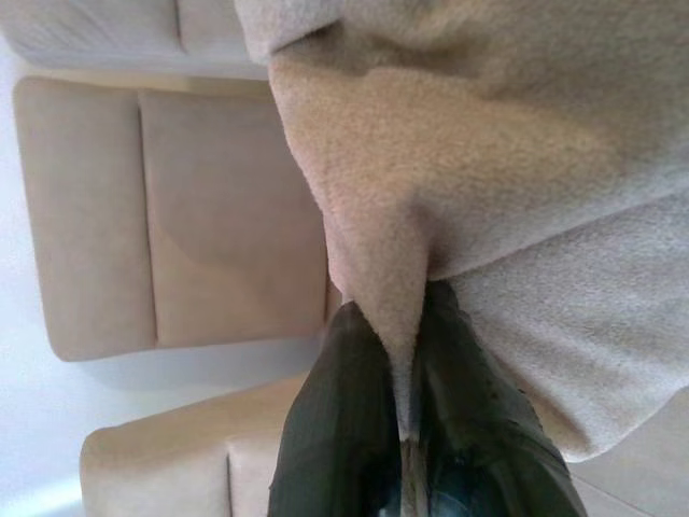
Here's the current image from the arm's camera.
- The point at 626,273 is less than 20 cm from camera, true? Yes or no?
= yes
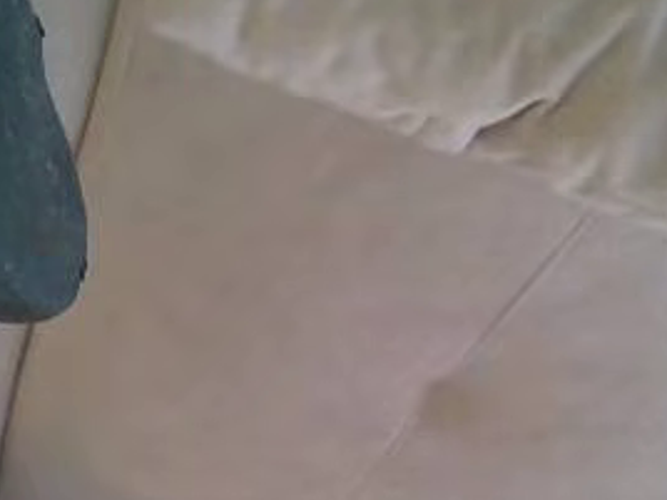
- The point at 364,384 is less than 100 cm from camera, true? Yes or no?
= yes
